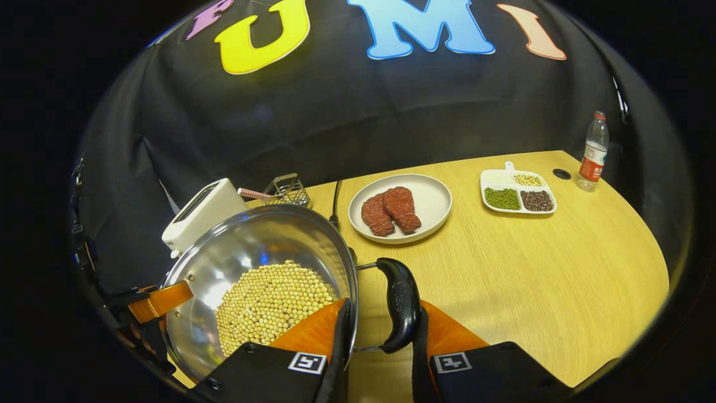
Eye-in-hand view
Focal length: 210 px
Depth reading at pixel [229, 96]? 473 mm
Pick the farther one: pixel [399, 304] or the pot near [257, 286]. the pot near [257, 286]
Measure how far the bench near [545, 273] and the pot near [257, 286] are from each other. 406 mm
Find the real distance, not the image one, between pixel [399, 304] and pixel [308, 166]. 602 mm
